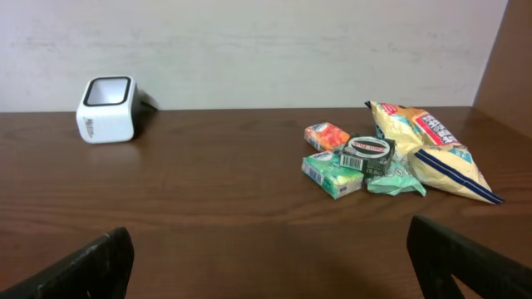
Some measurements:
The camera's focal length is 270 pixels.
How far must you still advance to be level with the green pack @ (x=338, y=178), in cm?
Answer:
About 23.7 cm, forward only.
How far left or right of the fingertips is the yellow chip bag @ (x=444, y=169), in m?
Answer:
Close to 0.229 m right.
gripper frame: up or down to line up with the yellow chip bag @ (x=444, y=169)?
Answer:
Go down.
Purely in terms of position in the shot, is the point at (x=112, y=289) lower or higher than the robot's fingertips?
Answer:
In the shot, the point at (x=112, y=289) appears lower than the robot's fingertips.
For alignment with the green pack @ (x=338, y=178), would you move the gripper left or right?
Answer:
I'd say right.
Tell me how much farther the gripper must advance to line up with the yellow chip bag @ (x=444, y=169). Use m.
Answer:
0.229 m or so.
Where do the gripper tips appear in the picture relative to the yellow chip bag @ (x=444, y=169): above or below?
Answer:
In the picture, the gripper tips are below the yellow chip bag @ (x=444, y=169).
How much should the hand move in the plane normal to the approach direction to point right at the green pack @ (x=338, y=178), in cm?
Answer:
Go 9.8 cm right and 11.4 cm down.
